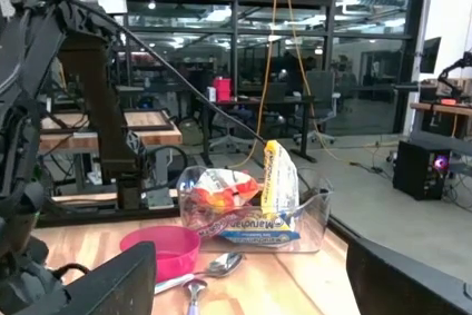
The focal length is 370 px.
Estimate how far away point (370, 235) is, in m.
2.588
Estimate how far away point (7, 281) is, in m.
0.326
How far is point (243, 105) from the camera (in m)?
3.717
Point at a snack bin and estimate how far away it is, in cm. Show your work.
Location: (287, 232)
Edges: (180, 208), (328, 211)
Apparent size = √((328 - 180)² + (211 - 208)²) = 148 px
Real size ≈ 25.0 cm
Distance from the camera = focal length × real size / apparent size = 370 × 25.0 / 148 = 62.5 cm
